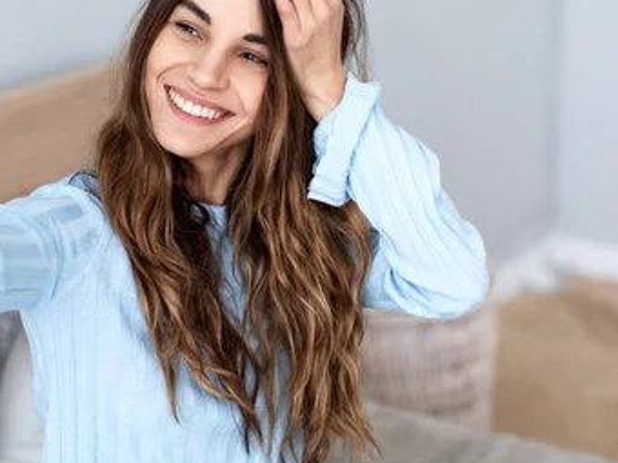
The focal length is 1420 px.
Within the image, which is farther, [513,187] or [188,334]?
[513,187]

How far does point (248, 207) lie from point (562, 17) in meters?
2.47

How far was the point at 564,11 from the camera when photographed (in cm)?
382

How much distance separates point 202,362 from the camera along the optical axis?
4.79 feet

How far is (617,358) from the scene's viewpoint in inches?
136

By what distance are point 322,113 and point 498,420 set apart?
6.05ft

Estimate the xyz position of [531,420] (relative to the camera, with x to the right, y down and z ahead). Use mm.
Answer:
(488, 414, 3166)

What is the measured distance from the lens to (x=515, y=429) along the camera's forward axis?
3.14 m

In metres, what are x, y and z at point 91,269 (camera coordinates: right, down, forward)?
(-0.22, 0.04, 1.41)

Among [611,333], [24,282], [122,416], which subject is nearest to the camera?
[24,282]

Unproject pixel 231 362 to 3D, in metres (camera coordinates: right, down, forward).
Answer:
(-0.08, 0.14, 1.50)

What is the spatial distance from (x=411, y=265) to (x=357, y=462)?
0.68 m

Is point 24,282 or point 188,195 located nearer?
point 24,282

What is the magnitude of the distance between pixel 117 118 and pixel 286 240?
225 millimetres

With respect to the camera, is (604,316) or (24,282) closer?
(24,282)

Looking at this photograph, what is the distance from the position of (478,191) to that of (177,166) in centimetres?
214

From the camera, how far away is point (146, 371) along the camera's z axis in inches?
57.2

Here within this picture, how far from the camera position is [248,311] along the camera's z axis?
1.53 metres

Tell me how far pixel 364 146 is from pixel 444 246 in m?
0.14

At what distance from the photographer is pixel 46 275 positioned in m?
1.30

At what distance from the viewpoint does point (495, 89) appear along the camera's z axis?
11.7 ft

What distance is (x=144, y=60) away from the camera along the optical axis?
149 centimetres

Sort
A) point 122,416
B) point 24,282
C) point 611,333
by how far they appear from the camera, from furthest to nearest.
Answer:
point 611,333 → point 122,416 → point 24,282
